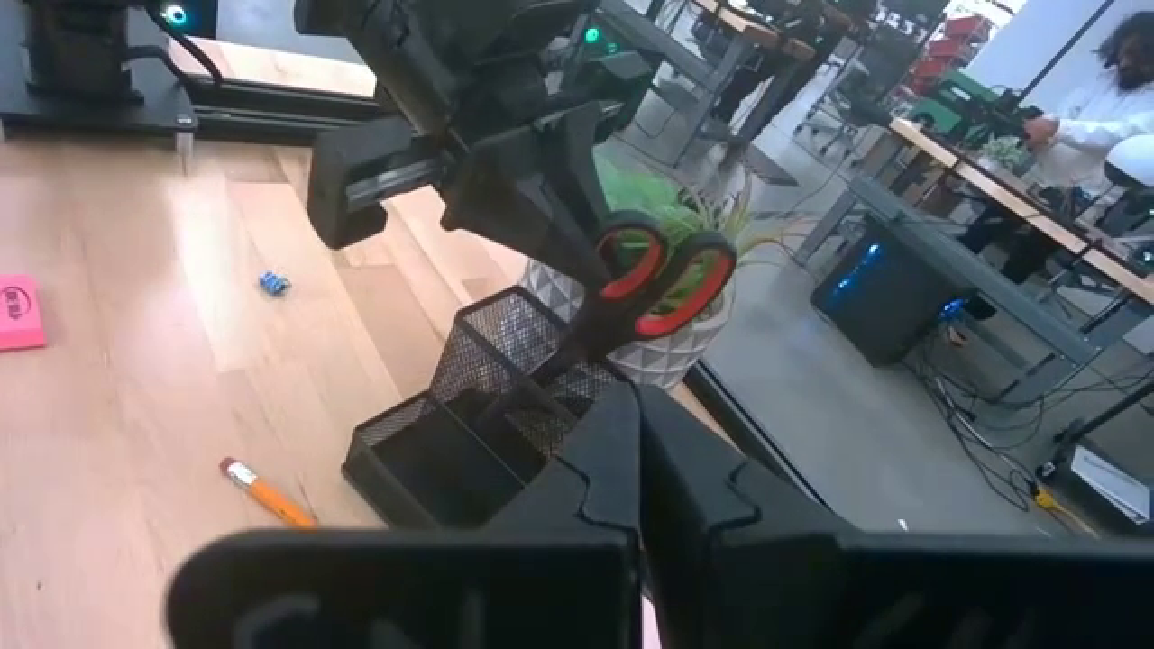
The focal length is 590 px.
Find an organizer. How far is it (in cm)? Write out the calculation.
Pixel: (451, 451)
Edges: (382, 515), (563, 322)
Size in pixels = sqrt((563 - 382)^2 + (515 - 322)^2) = 265 px
Actual size: about 14.3 cm
Depth = focal length * actual size / size in pixels = 590 * 14.3 / 265 = 31.8 cm
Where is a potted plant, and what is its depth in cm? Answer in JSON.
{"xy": [655, 361], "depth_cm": 35.1}
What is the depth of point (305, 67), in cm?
62.4
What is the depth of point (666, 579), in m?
0.08
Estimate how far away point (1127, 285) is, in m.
2.27
